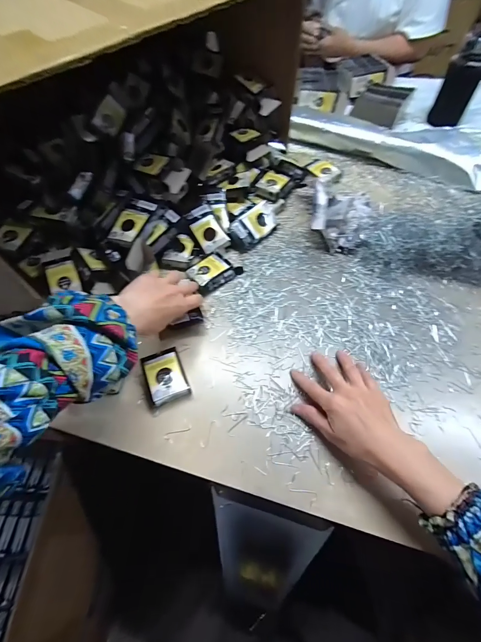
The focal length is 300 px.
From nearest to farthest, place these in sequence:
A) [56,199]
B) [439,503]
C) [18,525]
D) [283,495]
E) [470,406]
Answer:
[439,503] → [283,495] → [470,406] → [18,525] → [56,199]

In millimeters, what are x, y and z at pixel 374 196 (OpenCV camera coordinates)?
(294, -272, 656)

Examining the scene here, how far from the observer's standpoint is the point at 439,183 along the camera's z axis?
65.4 cm

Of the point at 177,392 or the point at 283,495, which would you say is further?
the point at 177,392

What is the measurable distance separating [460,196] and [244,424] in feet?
2.111

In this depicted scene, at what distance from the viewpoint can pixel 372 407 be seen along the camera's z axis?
1.158ft

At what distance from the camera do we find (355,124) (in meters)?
0.691

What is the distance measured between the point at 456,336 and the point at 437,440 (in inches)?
6.45

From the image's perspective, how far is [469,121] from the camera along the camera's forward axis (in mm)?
814

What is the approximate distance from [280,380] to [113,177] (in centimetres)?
43.9

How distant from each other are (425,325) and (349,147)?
1.609ft

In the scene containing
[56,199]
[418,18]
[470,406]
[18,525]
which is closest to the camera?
[470,406]

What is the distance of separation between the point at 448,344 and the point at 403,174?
1.420ft

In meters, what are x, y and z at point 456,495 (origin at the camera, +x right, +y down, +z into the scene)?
(0.197, 0.159, 0.273)

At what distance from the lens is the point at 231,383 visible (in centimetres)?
43.1

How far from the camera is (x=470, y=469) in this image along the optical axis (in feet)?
1.191

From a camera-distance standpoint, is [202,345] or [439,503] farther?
[202,345]

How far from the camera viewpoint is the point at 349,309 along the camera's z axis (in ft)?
1.601

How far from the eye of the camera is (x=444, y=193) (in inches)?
25.36

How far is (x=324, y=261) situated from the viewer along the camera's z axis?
54.8 cm

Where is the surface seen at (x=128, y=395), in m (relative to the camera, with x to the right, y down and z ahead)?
(-0.161, 0.107, 0.430)

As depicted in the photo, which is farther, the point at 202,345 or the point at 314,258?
the point at 314,258

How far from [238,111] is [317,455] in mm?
653
